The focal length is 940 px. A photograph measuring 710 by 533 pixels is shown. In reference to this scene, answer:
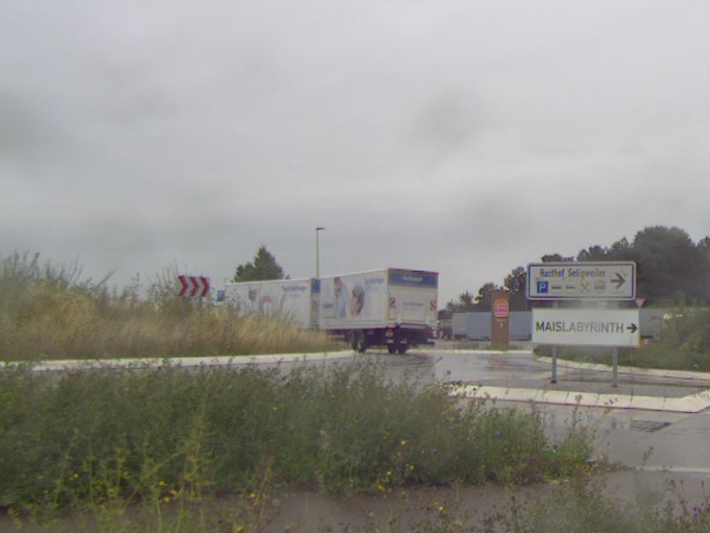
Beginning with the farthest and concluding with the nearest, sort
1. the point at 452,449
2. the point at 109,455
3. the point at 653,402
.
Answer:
the point at 653,402, the point at 452,449, the point at 109,455

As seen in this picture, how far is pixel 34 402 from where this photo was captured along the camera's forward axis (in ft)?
22.4

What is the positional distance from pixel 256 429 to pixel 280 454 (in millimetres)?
273

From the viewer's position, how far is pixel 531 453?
7213 millimetres

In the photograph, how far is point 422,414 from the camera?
7.03m

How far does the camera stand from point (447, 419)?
7123 millimetres

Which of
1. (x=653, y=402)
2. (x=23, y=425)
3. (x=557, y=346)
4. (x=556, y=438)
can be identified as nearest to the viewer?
(x=23, y=425)

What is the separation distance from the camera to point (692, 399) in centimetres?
1356

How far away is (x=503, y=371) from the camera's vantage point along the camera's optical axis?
632 inches

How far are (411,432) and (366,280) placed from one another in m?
35.9

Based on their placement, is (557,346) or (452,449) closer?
(452,449)

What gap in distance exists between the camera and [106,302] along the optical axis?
24608mm

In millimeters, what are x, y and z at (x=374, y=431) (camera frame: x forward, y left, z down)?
(6966, -158, 1171)

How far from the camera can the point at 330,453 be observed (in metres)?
6.64

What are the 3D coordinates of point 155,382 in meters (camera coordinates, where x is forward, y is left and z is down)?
(7.80, 1.57, 0.90)

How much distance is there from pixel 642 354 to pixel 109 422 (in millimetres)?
20484

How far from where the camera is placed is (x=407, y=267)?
1627 inches

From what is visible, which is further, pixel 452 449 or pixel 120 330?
pixel 120 330

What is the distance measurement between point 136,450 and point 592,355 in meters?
21.8

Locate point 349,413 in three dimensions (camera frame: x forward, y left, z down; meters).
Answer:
(7.15, 0.02, 1.07)

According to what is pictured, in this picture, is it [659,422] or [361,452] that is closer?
[361,452]

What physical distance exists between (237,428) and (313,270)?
42.3 m

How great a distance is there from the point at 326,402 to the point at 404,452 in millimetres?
1183
